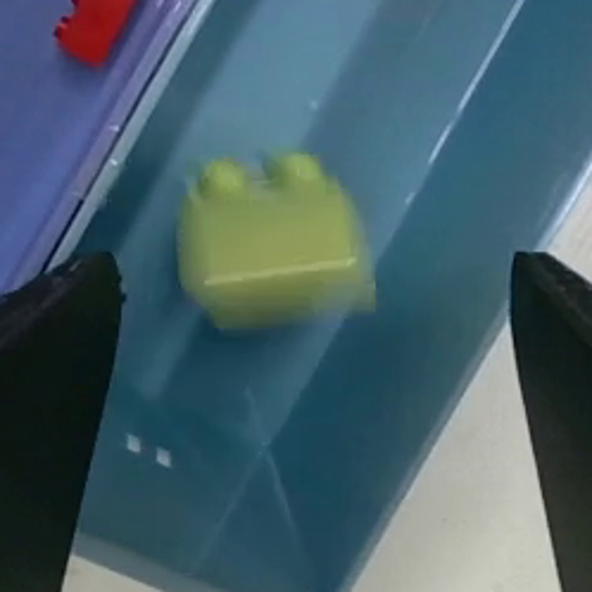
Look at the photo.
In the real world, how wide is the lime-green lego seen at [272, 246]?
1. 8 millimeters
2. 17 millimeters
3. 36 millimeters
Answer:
3
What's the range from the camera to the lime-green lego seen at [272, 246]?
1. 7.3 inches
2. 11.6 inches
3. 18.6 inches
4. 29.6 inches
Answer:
1
